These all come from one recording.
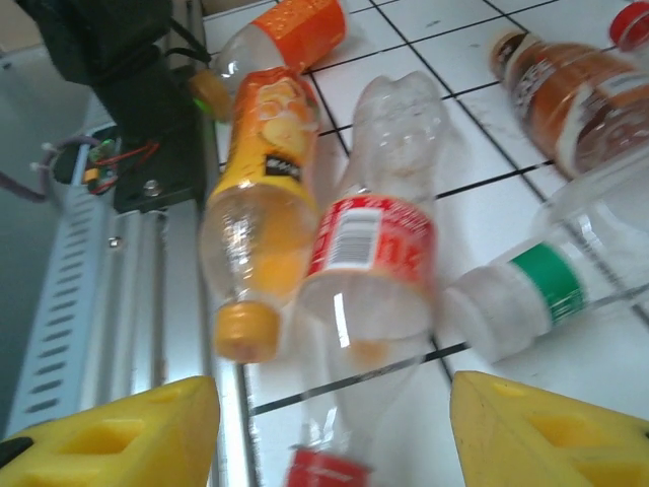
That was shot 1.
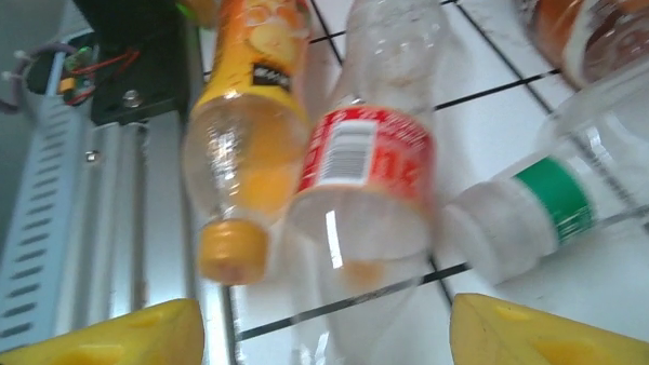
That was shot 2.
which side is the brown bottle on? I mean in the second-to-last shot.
right
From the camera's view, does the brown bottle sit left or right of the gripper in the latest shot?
right
